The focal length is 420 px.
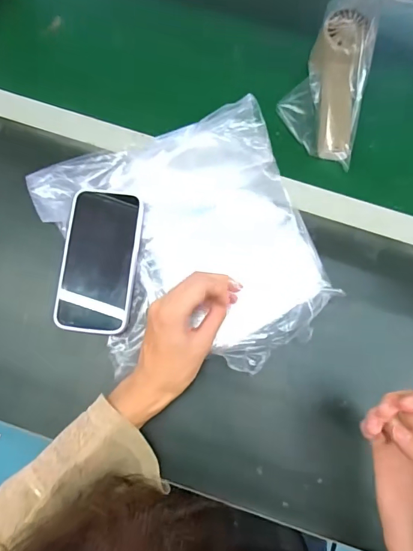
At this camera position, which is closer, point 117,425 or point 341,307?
point 117,425

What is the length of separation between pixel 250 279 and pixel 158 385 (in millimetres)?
148

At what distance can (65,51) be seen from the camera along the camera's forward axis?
521 millimetres

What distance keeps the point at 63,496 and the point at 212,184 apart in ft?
1.069

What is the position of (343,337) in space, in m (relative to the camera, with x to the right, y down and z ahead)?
(0.148, 0.067, 0.454)

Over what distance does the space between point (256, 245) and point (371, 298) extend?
137mm

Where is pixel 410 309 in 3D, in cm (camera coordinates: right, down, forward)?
(21.5, 3.6, 44.4)

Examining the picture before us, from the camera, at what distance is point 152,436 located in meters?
0.408

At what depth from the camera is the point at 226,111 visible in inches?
17.42

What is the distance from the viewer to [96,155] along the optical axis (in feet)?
1.513

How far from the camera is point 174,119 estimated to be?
545mm

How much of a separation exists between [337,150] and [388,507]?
34.1 cm

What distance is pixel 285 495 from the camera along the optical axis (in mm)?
404

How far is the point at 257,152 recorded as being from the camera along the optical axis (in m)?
0.450

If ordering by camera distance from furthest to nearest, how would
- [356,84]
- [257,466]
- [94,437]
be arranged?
[356,84] > [257,466] > [94,437]

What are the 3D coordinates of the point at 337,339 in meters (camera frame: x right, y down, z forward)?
(0.141, 0.069, 0.454)

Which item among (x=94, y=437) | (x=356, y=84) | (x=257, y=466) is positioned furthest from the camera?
(x=356, y=84)

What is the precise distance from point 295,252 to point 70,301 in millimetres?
238

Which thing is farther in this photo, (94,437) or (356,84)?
(356,84)

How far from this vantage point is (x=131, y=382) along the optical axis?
39.1cm

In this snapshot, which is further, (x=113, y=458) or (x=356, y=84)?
(x=356, y=84)

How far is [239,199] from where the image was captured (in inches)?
17.86
